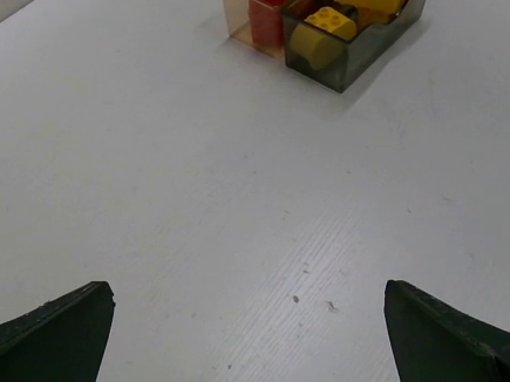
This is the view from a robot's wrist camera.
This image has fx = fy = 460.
The distance between the camera and the yellow lego brick near <314, 46> comes out to 42.6 centimetres.
Measured sideways from the fingers, the position of the yellow lego brick near <314, 46> is 5.6 centimetres to the right.
